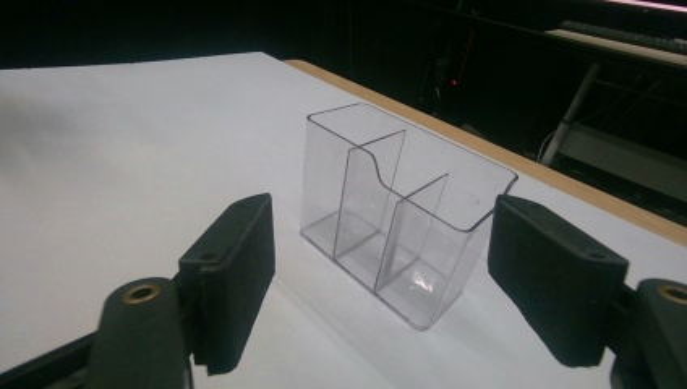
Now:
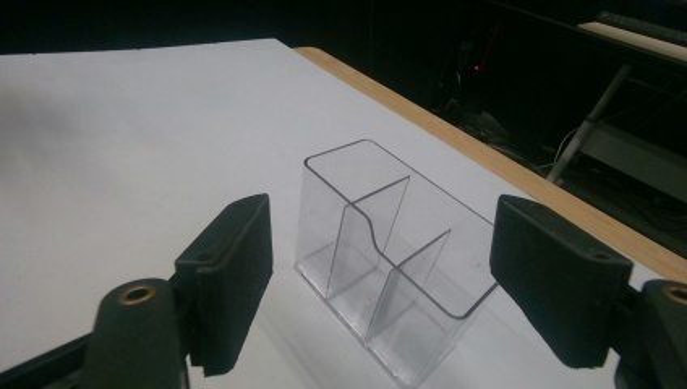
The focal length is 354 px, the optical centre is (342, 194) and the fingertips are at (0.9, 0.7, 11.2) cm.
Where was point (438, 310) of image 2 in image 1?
[447, 228]
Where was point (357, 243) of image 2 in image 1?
[363, 186]
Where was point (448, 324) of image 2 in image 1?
[457, 239]
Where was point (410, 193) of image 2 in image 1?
[408, 144]
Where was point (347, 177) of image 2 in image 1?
[350, 127]
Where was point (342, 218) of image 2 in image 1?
[347, 163]
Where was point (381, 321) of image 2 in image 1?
[388, 273]
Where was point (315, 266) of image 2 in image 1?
[320, 232]
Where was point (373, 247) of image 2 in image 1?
[379, 183]
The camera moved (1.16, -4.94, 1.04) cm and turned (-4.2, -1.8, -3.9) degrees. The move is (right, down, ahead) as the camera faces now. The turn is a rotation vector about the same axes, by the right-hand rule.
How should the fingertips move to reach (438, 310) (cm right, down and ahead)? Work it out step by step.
Same point in image 1: (447, 228)
Lens distortion: small
Without the rotation = (447, 228) rotated by (4.2, 1.8, 3.9) degrees = (457, 210)
Parallax in y = 210 - 310 = -100 px
Pixels from centre = 210 - 194 = 16 px
Depth = (focal length × move down - pixels from centre × move ahead) / parallax = (354 × (-4.94) - 16 × 1.04) / (-100) = (-1748.76 - 16.64) / (-100) = -1765.4 / (-100) = 17.7 cm
Right of the camera = (x - centre x) × depth / focal length = (438 - 342) × 17.7 / 354 = 4.8 cm
Down from the camera = (y - centre y) × depth / focal length = (310 - 194) × 17.7 / 354 = 5.8 cm
From the fingertips = (right, down, depth) - fingertips = (4.8, 5.8, 17.7) - (0.9, 0.7, 11.2) = (3.9, 5.1, 6.5) cm
Between the fingers? no
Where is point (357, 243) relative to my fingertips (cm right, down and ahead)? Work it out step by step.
Same point in image 1: (363, 186)
Lens distortion: small
Without the rotation = (363, 186) rotated by (4.2, 1.8, 3.9) degrees = (376, 162)
Parallax in y = 162 - 243 = -81 px
Pixels from centre = 162 - 194 = -32 px
Depth = (focal length × move down - pixels from centre × move ahead) / parallax = (354 × (-4.94) - (-32) × 1.04) / (-81) = (-1748.76 - (-33.28)) / (-81) = -1715.48 / (-81) = 21.2 cm
Right of the camera = (x - centre x) × depth / focal length = (357 - 342) × 21.2 / 354 = 0.9 cm
Down from the camera = (y - centre y) × depth / focal length = (243 - 194) × 21.2 / 354 = 2.9 cm
From the fingertips = (right, down, depth) - fingertips = (0.9, 2.9, 21.2) - (0.9, 0.7, 11.2) = (0.0, 2.2, 10.0) cm
Between the fingers? no
